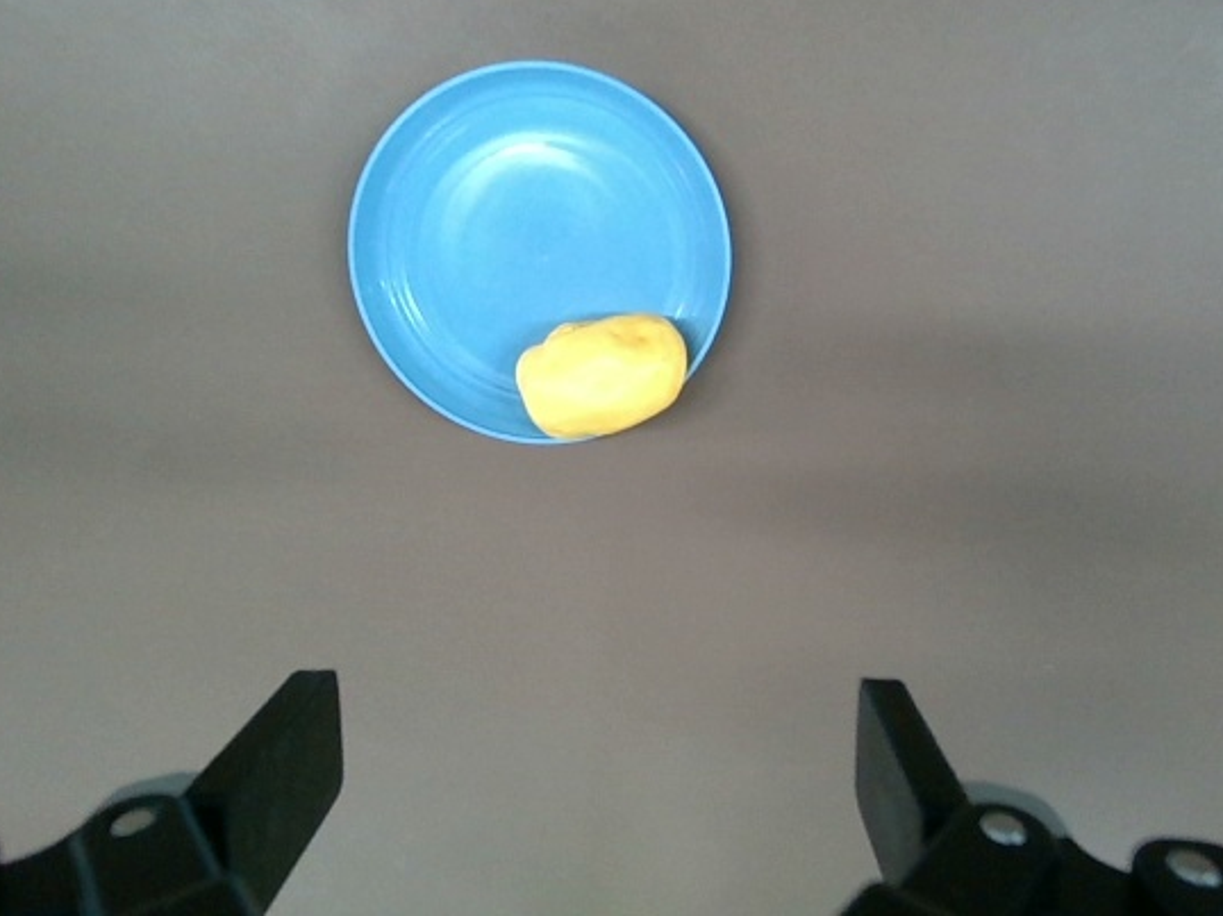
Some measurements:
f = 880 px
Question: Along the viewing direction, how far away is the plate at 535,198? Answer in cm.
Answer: 47.2 cm

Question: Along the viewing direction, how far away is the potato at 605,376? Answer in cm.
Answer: 44.4 cm

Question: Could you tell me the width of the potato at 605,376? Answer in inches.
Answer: 2.3 in

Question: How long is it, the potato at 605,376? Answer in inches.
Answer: 3.5 in

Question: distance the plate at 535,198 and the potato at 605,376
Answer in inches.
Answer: 4.2 in

